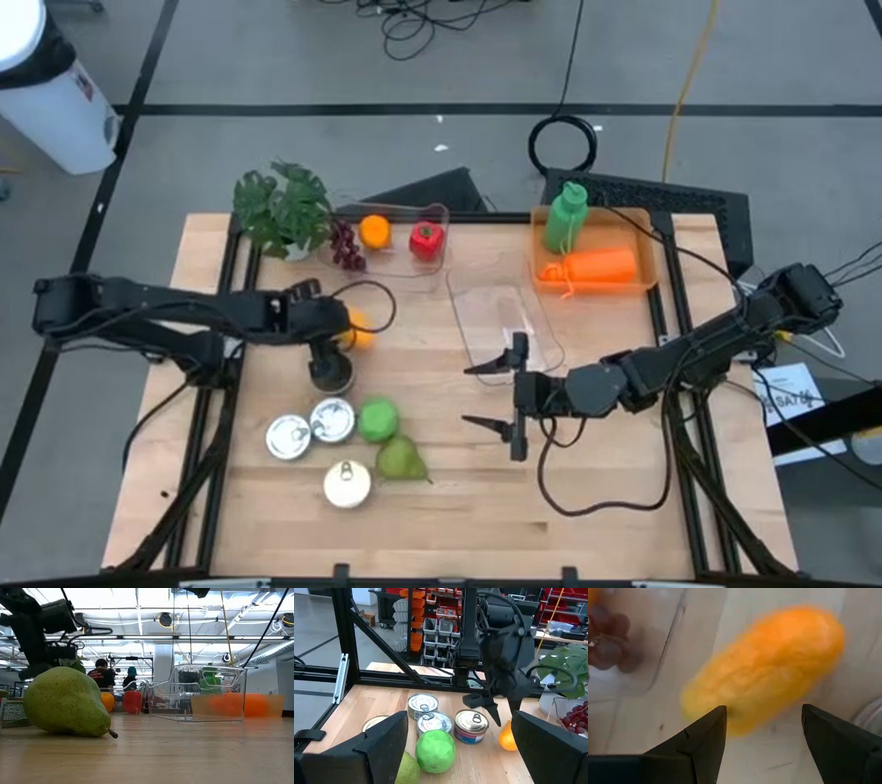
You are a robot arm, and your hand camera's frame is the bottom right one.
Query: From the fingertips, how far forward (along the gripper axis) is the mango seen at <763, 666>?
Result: 1.1 cm
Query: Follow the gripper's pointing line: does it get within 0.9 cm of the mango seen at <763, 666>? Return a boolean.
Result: false
